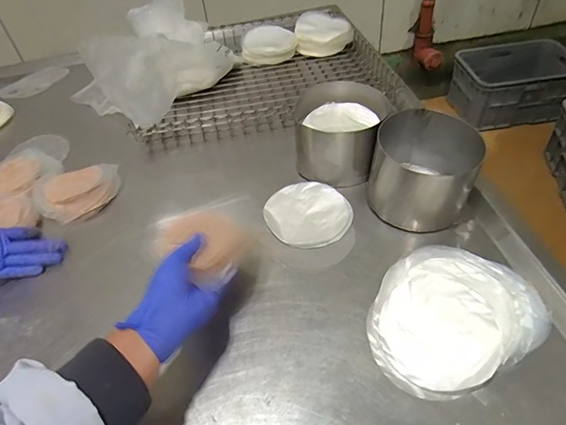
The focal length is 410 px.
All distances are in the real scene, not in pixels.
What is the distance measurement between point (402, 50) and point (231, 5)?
3.130 ft

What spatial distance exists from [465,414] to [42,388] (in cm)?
38.6

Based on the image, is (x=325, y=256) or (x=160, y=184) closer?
(x=325, y=256)

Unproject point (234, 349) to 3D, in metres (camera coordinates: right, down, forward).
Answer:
(-0.057, 0.160, 0.479)

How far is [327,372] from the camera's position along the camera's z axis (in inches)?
17.74

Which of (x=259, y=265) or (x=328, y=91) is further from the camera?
(x=328, y=91)

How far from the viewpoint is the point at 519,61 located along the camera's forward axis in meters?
2.048

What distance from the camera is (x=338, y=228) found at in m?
0.579

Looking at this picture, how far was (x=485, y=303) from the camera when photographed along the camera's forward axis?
463 millimetres

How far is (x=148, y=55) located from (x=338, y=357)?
534 millimetres

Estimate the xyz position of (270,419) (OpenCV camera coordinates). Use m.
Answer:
(-0.013, 0.216, 0.425)

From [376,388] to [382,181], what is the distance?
0.277 meters

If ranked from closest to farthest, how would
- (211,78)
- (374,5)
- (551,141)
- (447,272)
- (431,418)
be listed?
(431,418) → (447,272) → (211,78) → (551,141) → (374,5)

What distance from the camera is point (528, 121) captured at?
198.1 centimetres

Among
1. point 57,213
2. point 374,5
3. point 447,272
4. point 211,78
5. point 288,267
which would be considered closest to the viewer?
point 447,272

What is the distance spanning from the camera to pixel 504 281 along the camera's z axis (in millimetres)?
486

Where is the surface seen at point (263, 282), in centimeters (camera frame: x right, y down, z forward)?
(-2.5, 9.1, 53.3)

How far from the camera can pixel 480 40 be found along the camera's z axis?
7.401 feet

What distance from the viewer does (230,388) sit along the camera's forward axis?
44.8 cm

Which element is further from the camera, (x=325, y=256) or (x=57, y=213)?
(x=57, y=213)

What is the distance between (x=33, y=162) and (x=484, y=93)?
185.1cm

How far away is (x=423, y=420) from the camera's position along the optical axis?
16.19 inches

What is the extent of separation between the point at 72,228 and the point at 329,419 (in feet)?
1.547
